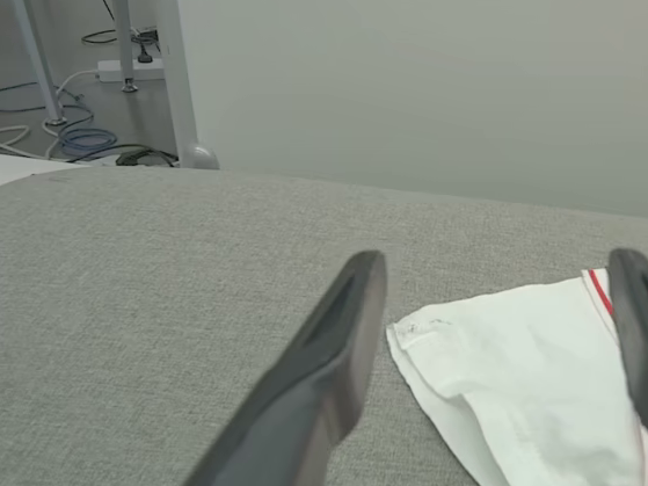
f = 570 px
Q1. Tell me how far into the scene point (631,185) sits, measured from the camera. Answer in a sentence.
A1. Point (631,185) has a depth from the camera of 598 mm.

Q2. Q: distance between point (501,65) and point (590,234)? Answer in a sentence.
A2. The straight-line distance between point (501,65) and point (590,234) is 281 mm.

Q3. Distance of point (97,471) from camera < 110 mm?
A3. No

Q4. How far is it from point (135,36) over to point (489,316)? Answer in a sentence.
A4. Going straight from point (135,36) to point (489,316) covers 1948 mm.

